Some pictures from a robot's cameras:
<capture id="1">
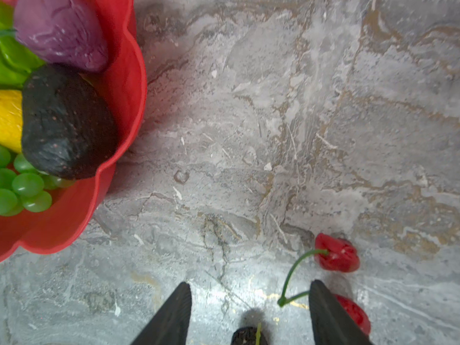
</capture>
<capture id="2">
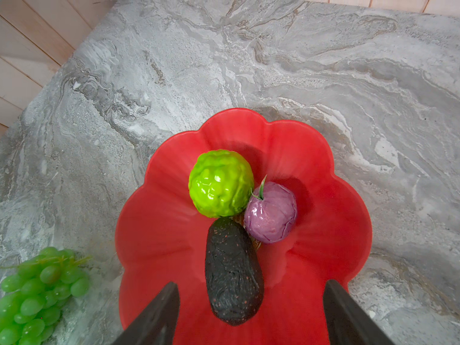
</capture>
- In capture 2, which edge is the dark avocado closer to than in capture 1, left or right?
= right
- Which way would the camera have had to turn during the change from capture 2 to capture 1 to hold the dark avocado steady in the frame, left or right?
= left
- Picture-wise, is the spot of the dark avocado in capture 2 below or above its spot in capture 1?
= below
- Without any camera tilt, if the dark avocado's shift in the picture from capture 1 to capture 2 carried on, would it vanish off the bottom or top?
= bottom
